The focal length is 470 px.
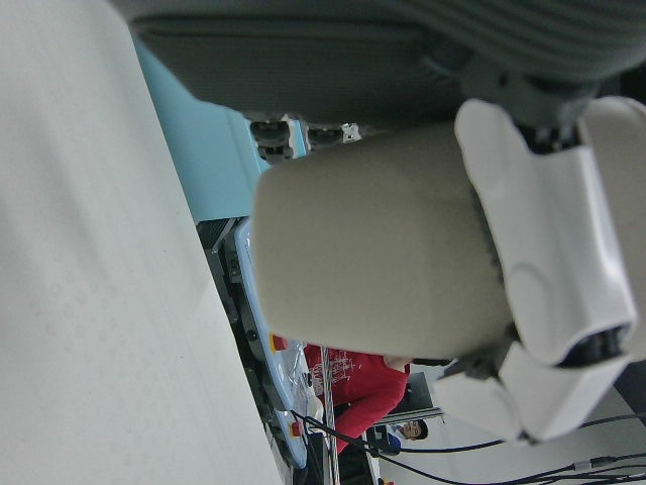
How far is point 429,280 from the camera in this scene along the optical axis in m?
0.099

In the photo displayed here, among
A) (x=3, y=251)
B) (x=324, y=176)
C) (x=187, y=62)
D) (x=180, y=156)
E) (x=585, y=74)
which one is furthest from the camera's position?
(x=180, y=156)

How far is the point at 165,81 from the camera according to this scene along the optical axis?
1.570 feet

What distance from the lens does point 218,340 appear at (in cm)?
53.2

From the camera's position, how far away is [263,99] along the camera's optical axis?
9.3cm

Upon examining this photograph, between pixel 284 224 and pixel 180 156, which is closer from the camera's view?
pixel 284 224

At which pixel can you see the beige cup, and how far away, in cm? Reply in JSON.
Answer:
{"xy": [374, 243], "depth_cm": 10.3}

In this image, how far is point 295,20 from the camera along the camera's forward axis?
0.075 m

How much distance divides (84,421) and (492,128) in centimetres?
30.6

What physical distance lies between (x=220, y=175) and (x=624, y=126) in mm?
466

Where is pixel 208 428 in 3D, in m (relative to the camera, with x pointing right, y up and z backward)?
(-0.115, -0.187, -0.463)

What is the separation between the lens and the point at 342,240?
10.6 cm

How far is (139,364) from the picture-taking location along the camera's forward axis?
1.192 ft

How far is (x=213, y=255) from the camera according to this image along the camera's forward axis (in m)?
0.635

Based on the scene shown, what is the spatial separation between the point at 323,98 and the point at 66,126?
30.3 cm

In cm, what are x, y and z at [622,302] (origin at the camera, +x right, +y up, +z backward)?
(4.6, -1.0, -7.2)

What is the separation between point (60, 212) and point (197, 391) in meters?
0.229

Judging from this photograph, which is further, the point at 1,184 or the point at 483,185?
the point at 1,184
